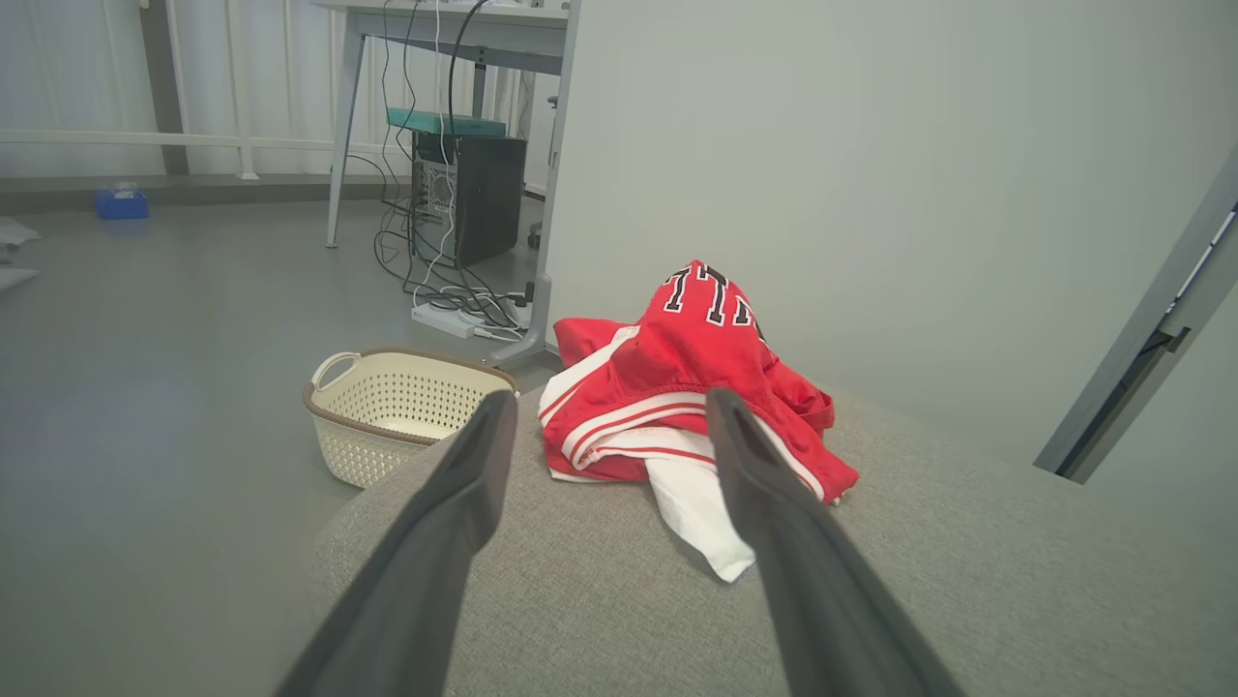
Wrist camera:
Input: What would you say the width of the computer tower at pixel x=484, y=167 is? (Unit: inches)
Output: about 16 in
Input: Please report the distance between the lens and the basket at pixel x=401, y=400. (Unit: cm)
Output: about 87 cm
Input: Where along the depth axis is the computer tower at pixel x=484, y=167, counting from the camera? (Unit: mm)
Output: about 1634 mm
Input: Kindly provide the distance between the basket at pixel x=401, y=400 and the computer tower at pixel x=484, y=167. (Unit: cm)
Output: about 107 cm
